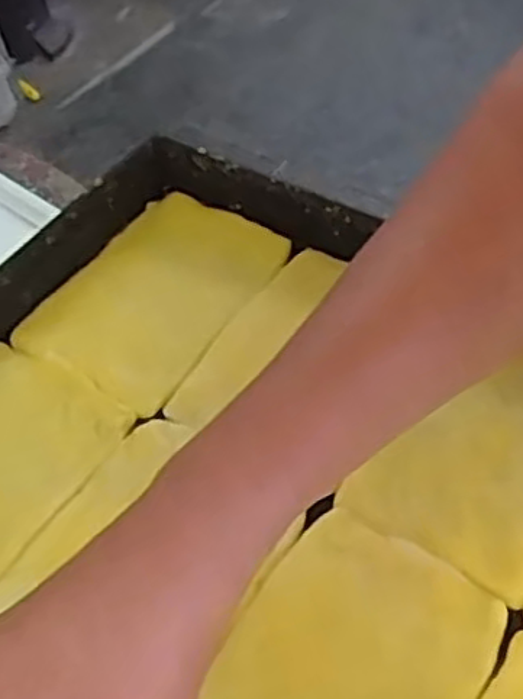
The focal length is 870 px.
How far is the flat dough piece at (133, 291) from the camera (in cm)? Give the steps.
Edges: (243, 217), (97, 388)
Actual size ≈ 12.5 cm
Size in pixels = √((243 − 97)² + (388 − 217)²) = 225 px
Distance from the camera = focal length × actual size / size in pixels = 870 × 12.5 / 225 = 48.3 cm
